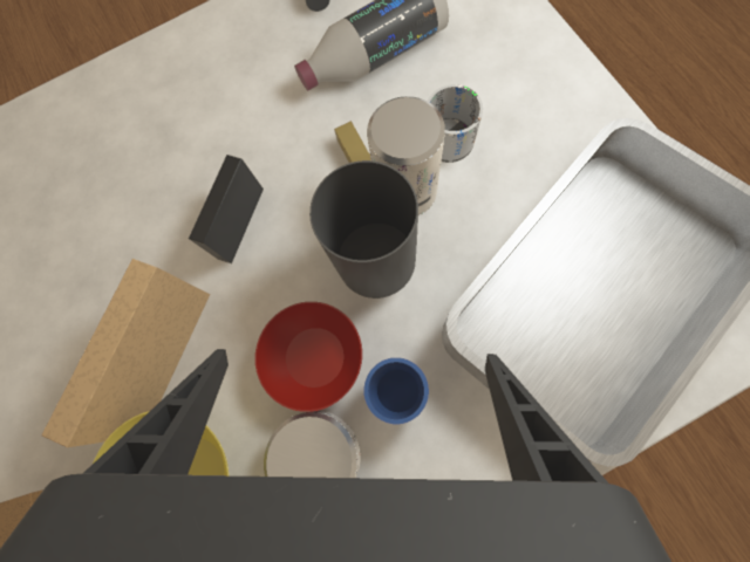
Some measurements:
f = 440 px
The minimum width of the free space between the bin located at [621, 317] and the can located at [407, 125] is 0.089 meters.
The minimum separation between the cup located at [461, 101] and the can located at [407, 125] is 0.017 meters.
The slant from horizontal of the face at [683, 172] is 90 deg.
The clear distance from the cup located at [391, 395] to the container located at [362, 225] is 0.067 meters.
